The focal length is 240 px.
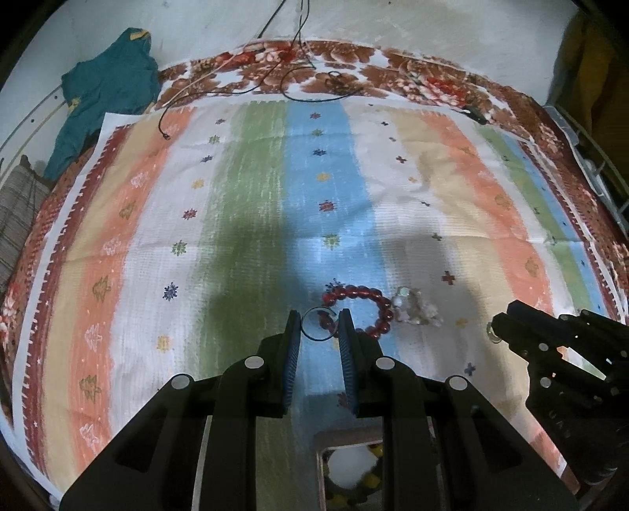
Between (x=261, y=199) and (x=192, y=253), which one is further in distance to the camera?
(x=261, y=199)

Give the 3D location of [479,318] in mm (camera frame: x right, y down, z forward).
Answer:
(199, 73, 245)

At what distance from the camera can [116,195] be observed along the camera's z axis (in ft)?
1.025

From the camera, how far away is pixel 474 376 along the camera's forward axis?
0.211m

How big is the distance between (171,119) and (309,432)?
64.7 centimetres

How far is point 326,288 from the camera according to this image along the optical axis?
0.854ft

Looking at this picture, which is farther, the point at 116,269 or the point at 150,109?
the point at 150,109

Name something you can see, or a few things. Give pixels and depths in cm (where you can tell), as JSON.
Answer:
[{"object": "striped cloth", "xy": [251, 204], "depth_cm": 31.1}, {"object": "teal garment", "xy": [105, 102]}, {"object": "floral bedspread", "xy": [393, 70], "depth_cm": 56.5}, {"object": "thin clear ring", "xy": [316, 337]}, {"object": "red bracelet", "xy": [367, 302]}, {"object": "metal box", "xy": [354, 472]}]

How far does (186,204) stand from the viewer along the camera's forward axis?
0.305 meters

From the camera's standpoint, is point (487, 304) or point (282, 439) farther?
point (487, 304)

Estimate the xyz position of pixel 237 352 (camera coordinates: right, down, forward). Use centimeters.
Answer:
(-8.0, 9.2, 21.7)

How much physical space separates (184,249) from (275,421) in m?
0.224

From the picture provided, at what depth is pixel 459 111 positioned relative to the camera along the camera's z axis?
0.533 m

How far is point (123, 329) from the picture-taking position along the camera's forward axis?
0.211 m

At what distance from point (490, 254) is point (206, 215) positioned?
408 millimetres

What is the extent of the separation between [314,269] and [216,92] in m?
0.562

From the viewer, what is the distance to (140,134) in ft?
1.313

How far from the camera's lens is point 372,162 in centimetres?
36.7
